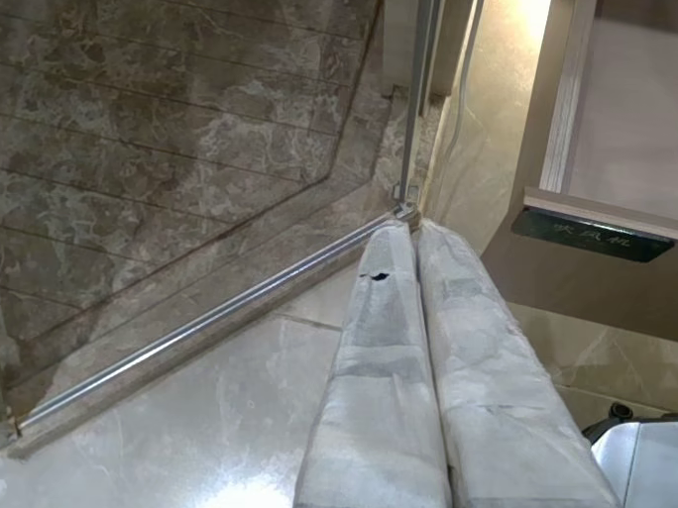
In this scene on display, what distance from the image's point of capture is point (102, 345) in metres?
0.815

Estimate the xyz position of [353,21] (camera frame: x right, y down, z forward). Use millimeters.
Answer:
(20, -347, 975)

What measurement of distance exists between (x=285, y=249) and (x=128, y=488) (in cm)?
35.3

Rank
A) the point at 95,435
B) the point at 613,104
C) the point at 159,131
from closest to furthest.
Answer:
1. the point at 613,104
2. the point at 95,435
3. the point at 159,131

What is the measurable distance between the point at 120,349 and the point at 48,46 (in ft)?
1.534

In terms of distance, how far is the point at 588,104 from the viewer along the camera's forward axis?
643 millimetres

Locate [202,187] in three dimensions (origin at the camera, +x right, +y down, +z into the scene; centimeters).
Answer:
(-18.7, -8.9, 88.7)

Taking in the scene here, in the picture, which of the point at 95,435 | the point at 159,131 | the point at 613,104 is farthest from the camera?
the point at 159,131

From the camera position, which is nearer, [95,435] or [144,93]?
[95,435]

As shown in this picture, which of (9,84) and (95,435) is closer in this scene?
(95,435)

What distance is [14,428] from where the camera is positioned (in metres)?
0.774

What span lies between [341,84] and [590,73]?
0.386 metres

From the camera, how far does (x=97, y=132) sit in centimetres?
91.2

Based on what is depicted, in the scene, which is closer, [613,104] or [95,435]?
[613,104]

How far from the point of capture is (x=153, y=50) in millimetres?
954

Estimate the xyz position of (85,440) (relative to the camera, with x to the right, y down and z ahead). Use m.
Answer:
(-0.307, 0.227, 0.779)

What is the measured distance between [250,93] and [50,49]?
299 millimetres

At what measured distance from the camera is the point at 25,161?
899 millimetres

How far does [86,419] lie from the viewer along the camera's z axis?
790 millimetres

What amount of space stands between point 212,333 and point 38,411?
0.227 metres

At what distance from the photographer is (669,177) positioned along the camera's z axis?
0.624 m

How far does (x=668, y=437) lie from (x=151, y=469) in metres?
0.578

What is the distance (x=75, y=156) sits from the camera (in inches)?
35.45
